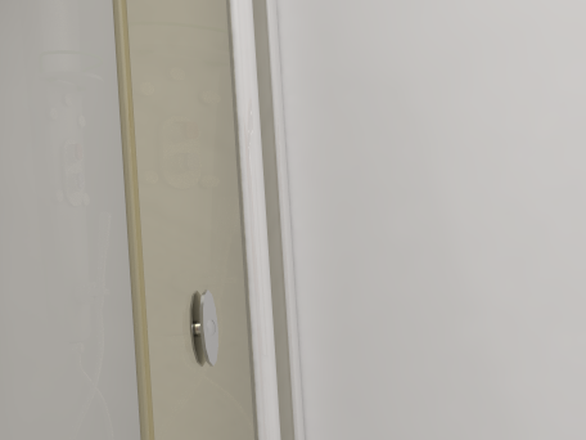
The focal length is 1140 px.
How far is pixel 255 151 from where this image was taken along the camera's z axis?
1804 mm

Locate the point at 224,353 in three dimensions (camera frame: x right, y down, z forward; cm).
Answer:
(-10, 20, 169)

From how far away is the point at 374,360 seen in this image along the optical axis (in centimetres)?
196

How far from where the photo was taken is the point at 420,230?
1.94 meters

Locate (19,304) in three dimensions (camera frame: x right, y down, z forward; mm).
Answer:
(-532, 165, 2237)

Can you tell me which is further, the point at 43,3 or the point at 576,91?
the point at 43,3

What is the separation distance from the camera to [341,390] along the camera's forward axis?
198 centimetres

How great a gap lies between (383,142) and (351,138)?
0.06 m

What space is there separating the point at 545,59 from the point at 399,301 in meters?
0.47

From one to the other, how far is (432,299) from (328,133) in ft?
1.14

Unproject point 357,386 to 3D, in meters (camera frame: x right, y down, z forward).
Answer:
(0.11, 0.29, 1.97)

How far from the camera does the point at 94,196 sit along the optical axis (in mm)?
2187

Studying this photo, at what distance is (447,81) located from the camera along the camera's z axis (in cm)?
194

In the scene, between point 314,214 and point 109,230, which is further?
point 109,230

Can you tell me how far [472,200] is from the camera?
1911mm

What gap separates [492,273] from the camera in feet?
6.19

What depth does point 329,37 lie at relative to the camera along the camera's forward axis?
2.03 meters

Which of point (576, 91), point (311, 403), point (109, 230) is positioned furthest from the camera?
point (109, 230)

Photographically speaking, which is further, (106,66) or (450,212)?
(106,66)

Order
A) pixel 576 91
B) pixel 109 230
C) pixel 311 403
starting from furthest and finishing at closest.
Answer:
pixel 109 230 → pixel 311 403 → pixel 576 91

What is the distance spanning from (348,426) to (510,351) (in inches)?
12.5

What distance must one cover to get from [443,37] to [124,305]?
0.76 metres

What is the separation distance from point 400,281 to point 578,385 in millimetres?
349
